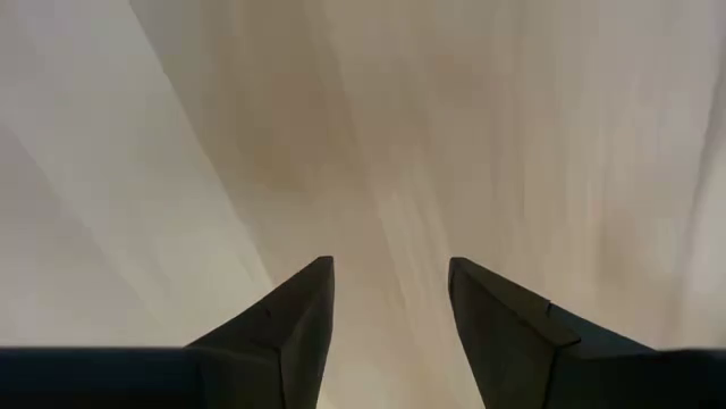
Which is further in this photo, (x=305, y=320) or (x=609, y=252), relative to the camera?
(x=609, y=252)

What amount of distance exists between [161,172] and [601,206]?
0.174 m

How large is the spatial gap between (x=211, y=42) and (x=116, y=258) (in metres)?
0.082

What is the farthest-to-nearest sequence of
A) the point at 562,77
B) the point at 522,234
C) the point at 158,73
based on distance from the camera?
the point at 522,234
the point at 562,77
the point at 158,73

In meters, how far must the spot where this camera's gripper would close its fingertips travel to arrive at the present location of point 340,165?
0.044

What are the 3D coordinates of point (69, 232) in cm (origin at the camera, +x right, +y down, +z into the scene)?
(-9.9, 0.8, 12.2)

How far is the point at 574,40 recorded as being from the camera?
0.409 ft

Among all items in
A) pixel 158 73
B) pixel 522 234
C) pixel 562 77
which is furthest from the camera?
pixel 522 234

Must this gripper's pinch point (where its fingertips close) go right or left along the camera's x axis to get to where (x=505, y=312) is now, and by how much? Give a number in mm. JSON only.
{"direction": "right", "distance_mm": 19}

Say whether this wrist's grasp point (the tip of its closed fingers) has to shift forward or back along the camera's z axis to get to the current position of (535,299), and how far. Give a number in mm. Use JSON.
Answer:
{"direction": "back", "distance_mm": 34}

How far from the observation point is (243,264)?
13.9 cm

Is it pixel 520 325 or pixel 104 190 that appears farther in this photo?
pixel 104 190

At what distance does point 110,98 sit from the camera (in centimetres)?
10.7

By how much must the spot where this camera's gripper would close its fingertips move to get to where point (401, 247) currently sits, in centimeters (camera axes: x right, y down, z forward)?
(0.4, -0.4, 3.9)

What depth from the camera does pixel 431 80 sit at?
0.122 meters

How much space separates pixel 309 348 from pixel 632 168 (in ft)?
0.502

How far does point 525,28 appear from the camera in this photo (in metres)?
0.120

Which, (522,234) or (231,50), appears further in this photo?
(522,234)

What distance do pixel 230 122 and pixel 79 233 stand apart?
6.5cm

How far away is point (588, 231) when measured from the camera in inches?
6.43

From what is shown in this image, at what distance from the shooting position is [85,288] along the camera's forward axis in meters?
0.131

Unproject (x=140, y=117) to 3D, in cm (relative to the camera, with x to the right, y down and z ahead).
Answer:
(-6.9, -2.8, 11.1)

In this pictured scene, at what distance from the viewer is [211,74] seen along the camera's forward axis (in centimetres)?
10.9

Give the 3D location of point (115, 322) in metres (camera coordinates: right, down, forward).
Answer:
(-0.096, 0.044, 0.140)

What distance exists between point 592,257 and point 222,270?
16.4 centimetres

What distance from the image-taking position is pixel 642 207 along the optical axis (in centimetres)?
16.3

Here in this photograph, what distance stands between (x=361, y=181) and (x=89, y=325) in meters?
0.117
